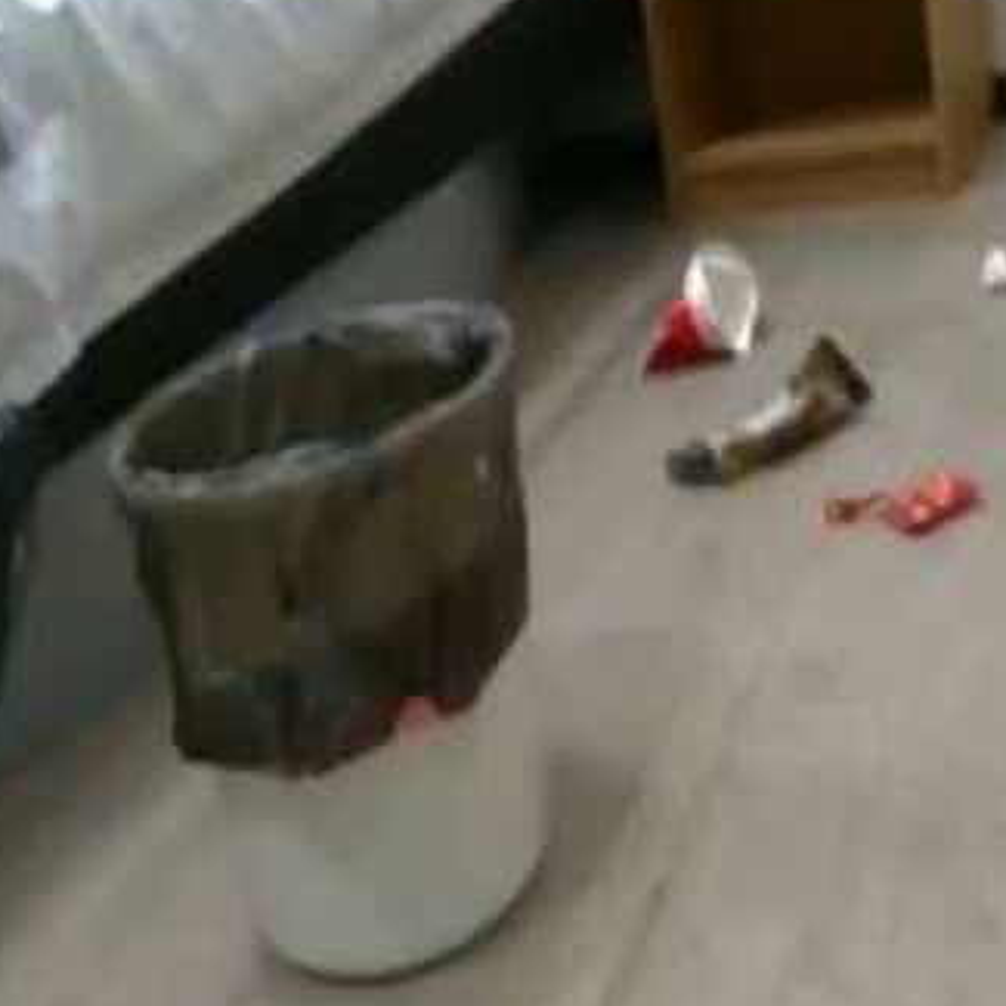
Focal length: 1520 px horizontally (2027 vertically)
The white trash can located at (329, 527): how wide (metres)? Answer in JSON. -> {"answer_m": 0.20}
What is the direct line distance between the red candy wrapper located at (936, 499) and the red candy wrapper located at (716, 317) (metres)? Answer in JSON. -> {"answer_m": 0.45}
